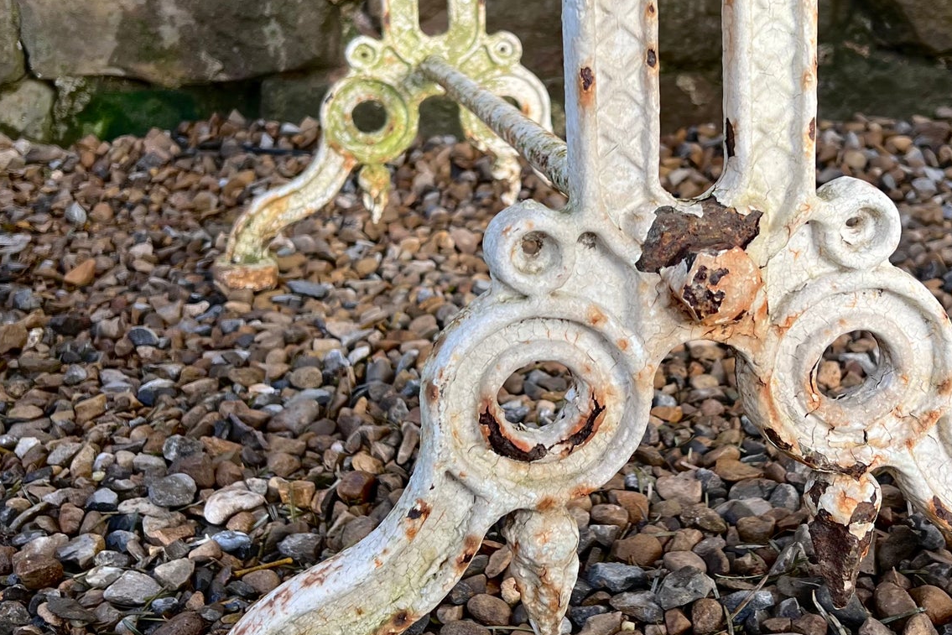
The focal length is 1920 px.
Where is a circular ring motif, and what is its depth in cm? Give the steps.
Pixel: (555, 443)
Opposite edges: (426, 421), (649, 395)
Size in pixels = sqrt((649 - 426)**2 + (421 - 395)**2) = 225 px
Real size ~ 8.1 cm
Depth = focal length * real size / size in pixels = 1920 * 8.1 / 225 = 69.1 cm
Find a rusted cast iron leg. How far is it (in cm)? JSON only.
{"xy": [415, 550], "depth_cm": 69.3}
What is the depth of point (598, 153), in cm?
68.0
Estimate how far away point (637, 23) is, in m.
0.677
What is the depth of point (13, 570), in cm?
84.5
